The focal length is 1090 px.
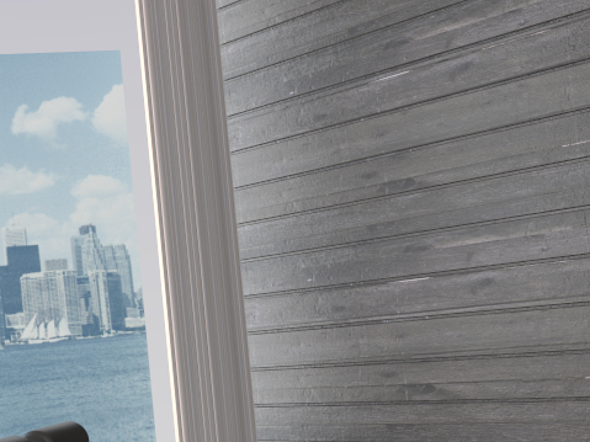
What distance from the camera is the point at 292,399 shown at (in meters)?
3.65

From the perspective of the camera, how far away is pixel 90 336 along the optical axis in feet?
106

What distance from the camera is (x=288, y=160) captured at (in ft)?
12.0

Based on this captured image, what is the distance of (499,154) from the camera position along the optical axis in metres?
3.16

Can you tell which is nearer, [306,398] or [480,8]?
[480,8]

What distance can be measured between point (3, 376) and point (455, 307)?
98.3 ft

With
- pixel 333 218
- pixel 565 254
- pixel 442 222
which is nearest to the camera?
pixel 565 254

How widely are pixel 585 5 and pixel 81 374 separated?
30504mm

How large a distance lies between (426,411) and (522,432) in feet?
1.04

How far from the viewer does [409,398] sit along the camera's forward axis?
334cm

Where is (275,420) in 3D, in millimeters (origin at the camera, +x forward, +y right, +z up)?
(3700, -65, -679)

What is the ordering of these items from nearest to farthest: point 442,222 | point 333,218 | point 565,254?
point 565,254 < point 442,222 < point 333,218

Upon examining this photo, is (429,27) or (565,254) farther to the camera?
(429,27)

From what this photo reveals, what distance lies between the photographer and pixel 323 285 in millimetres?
3567

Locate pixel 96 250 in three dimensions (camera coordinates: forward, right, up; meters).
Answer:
(32.82, -6.01, -0.88)

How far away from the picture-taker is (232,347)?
4373mm

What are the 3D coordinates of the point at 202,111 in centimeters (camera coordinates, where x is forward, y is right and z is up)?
(444, -37, 44)

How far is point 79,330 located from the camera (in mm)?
32351

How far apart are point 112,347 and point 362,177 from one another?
98.3 feet

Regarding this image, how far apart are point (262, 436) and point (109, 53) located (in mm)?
31012

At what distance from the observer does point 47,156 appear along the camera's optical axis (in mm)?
32664

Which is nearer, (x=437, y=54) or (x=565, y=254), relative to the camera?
(x=565, y=254)

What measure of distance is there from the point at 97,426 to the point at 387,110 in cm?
3012
